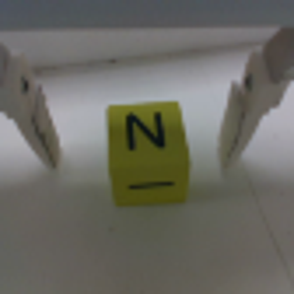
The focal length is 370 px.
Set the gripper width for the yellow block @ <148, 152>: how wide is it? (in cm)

3.1 cm

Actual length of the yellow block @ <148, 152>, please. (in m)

0.044 m

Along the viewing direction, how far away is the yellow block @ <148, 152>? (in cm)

14.9 cm

